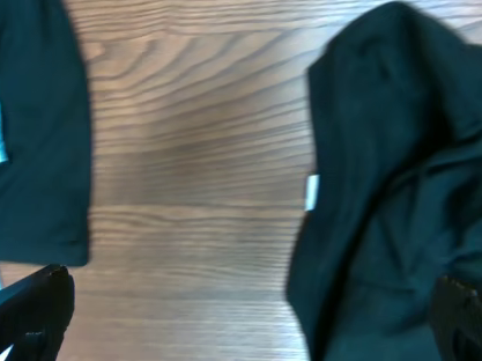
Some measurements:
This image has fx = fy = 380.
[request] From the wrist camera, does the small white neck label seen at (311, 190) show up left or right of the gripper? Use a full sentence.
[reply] To center on the small white neck label seen at (311, 190), the arm must translate right.
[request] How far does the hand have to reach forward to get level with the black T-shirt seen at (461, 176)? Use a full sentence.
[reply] The approach-axis offset between the TCP and the black T-shirt seen at (461, 176) is 5.6 in.
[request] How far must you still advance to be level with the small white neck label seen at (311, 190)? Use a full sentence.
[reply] Only counting the approach direction, the small white neck label seen at (311, 190) is forward of the fingertip plane by 6.4 in.
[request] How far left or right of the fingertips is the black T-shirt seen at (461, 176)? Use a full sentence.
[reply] The lateral shift required before the jaws line up with the black T-shirt seen at (461, 176) is 5.3 in right.
